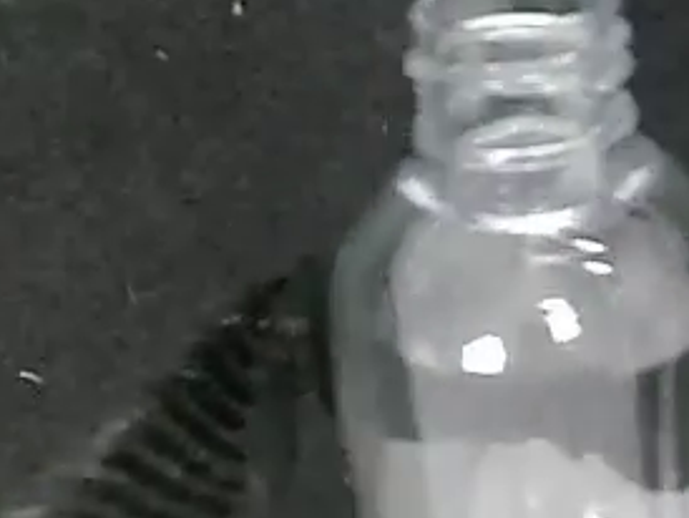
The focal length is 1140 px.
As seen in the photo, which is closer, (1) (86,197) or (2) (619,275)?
(2) (619,275)

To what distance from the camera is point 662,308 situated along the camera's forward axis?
0.11m

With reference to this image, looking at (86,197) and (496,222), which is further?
(86,197)

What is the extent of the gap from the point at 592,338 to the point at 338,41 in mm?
42

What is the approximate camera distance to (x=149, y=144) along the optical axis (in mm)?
132

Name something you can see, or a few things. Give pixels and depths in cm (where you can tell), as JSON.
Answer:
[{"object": "black counter", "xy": [79, 56], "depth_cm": 12.7}, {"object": "uncapped clear bottle", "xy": [529, 159]}]

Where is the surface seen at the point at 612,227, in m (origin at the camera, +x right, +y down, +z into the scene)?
(0.026, -0.003, 0.111)

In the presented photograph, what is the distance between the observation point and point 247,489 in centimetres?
10.6

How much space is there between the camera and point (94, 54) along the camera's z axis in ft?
0.42

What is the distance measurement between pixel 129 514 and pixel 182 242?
4.5 cm

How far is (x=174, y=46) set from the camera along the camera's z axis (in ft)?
0.41

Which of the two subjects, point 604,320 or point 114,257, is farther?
point 114,257

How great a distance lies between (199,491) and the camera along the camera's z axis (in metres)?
0.10

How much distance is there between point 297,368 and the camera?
0.393 feet

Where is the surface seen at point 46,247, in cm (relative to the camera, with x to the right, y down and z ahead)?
(-3.5, -0.2, 14.0)

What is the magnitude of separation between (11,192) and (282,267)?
32 millimetres

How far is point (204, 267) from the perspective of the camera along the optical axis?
13.9cm

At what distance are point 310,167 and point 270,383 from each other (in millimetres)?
28
